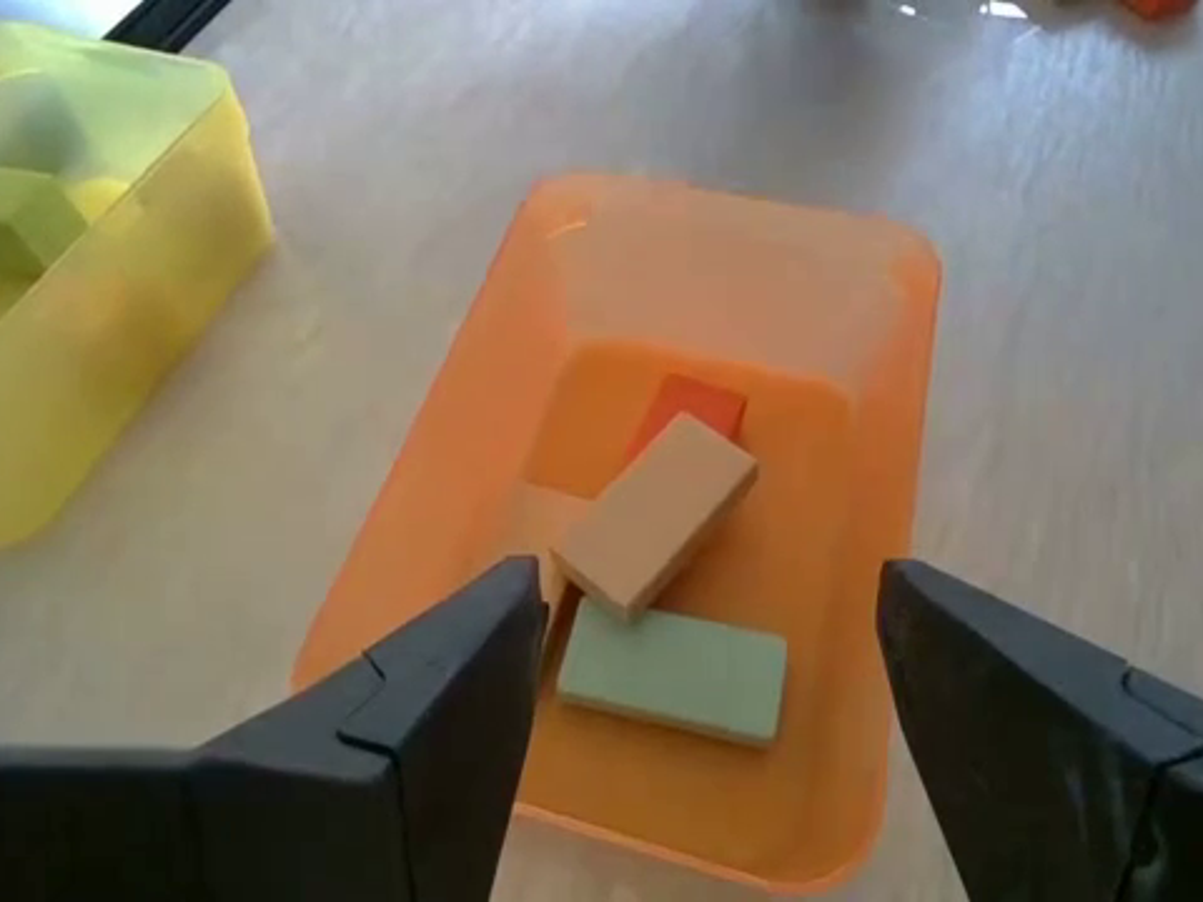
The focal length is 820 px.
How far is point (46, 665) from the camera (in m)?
0.248
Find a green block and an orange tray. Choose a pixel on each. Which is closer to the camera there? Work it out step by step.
Green block: at (682, 672), depth: about 22.2 cm
Orange tray: at (660, 276), depth: about 27.4 cm
Depths: 22.2 < 27.4
Closer: green block
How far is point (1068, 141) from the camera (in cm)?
35.6
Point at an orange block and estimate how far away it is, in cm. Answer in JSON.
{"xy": [687, 397], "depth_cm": 27.3}
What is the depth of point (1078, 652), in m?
0.076
